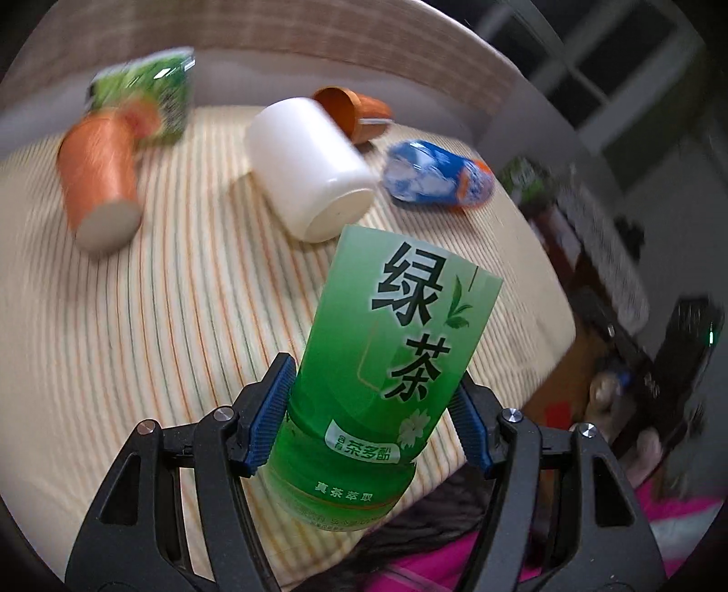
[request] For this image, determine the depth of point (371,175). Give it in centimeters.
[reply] 17.6
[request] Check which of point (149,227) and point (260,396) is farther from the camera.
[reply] point (149,227)
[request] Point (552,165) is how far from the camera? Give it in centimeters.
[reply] 78.3
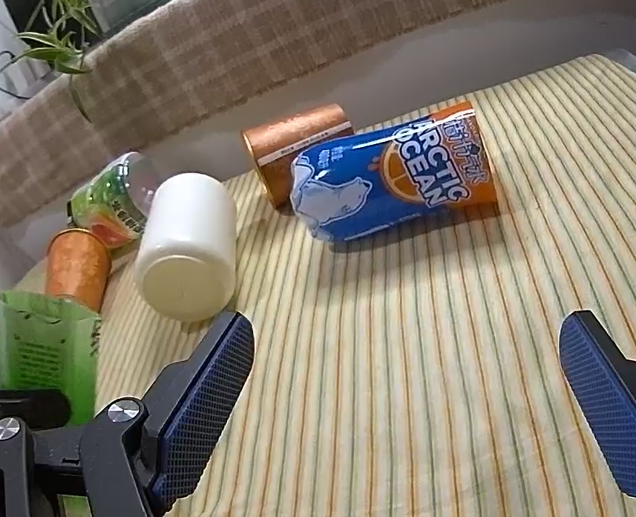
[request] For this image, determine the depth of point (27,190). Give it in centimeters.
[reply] 57.1
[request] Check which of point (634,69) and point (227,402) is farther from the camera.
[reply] point (634,69)
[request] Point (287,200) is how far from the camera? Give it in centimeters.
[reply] 39.2
